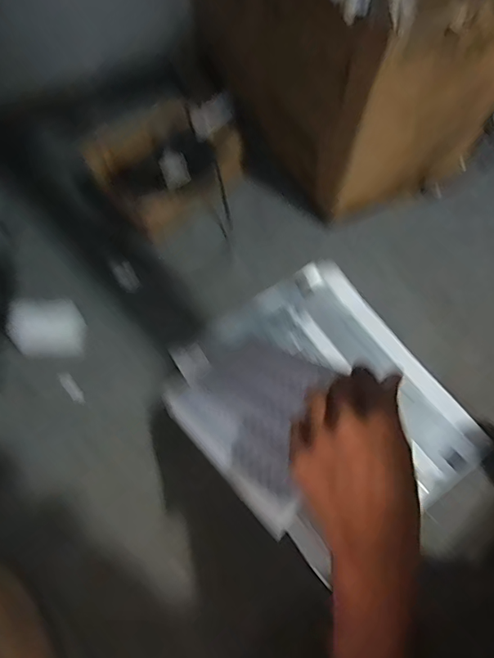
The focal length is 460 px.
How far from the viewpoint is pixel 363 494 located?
0.282 m

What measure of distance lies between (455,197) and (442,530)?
55.4 centimetres

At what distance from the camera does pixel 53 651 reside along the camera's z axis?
485 mm

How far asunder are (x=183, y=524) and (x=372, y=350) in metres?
0.342

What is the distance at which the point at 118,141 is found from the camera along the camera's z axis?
2.487 ft

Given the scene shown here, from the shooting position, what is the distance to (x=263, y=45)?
0.683 m

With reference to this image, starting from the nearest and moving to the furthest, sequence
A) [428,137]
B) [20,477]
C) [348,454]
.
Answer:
1. [348,454]
2. [20,477]
3. [428,137]

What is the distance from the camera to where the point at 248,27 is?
694mm

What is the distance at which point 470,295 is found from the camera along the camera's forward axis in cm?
73.6

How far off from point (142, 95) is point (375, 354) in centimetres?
60.7

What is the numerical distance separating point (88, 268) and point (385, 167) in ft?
1.571

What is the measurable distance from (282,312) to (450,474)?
304 mm

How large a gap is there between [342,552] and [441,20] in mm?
539

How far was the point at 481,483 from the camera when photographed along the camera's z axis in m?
0.577

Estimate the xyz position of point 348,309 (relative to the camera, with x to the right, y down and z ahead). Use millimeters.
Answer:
(150, -29, 689)

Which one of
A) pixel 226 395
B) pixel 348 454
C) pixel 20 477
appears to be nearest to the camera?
pixel 348 454

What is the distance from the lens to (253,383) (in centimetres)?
45.8

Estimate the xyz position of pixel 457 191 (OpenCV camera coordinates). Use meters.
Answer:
(0.369, -0.242, 0.812)

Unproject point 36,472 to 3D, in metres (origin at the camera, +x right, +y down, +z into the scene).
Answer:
(-0.248, 0.169, 0.546)

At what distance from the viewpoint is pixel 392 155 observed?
0.688m

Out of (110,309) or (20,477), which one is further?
(110,309)

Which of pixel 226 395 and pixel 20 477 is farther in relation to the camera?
pixel 20 477
